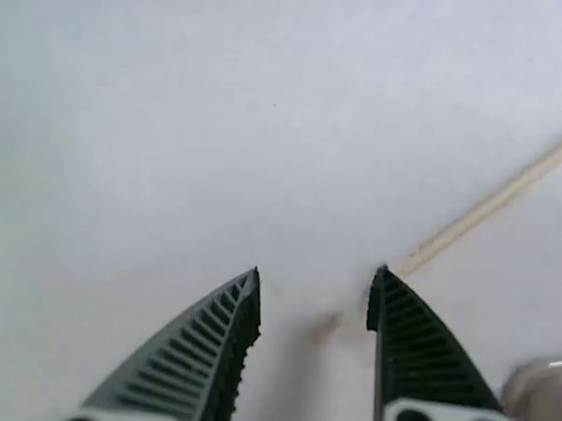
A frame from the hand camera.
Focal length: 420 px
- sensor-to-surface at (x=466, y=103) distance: 18.0 cm
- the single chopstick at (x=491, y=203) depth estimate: 17.1 cm
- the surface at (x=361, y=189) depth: 17.1 cm
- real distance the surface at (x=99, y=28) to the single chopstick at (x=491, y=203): 18.5 cm
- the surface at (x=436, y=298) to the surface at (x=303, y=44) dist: 12.1 cm
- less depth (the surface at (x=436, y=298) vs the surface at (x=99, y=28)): the surface at (x=436, y=298)
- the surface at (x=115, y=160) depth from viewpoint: 17.5 cm
